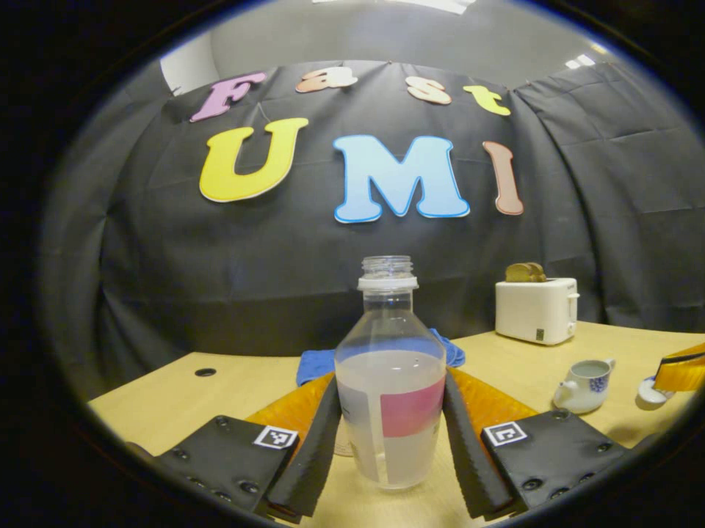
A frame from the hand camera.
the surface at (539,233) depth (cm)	60.0
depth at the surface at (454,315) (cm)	56.1
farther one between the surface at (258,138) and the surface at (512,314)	surface at (258,138)
